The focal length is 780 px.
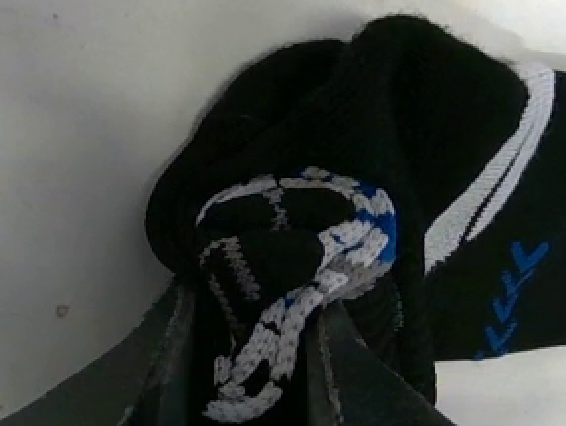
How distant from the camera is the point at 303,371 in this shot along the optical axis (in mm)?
135

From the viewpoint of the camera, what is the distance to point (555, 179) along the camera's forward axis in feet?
0.670

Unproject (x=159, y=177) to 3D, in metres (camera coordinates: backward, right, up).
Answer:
(-0.154, -0.024, 0.007)

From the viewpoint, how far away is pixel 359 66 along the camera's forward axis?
0.462 feet

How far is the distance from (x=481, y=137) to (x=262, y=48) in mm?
50

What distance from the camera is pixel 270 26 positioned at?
155 millimetres

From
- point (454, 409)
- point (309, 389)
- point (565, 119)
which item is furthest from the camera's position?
point (454, 409)

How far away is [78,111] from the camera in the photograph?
14.0 centimetres

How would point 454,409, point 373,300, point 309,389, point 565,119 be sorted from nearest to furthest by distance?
point 309,389
point 373,300
point 565,119
point 454,409

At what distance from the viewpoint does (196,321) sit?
13.0 cm

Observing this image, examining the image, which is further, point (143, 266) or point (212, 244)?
point (143, 266)

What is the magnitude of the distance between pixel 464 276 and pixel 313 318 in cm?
7.8

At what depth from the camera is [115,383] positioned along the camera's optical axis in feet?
0.309

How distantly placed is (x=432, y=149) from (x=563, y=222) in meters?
0.073

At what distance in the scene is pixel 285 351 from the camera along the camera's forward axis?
13.3 centimetres

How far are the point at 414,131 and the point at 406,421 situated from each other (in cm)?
8.3

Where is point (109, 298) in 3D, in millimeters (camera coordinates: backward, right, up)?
(-159, -35, -17)

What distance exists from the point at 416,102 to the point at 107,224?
65mm

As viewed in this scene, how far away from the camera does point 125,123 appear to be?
14.6 cm

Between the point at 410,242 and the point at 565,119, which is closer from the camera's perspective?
the point at 410,242

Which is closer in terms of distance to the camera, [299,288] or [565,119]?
[299,288]

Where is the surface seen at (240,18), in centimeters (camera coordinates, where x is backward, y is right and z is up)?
(-15.1, -0.8, 3.8)
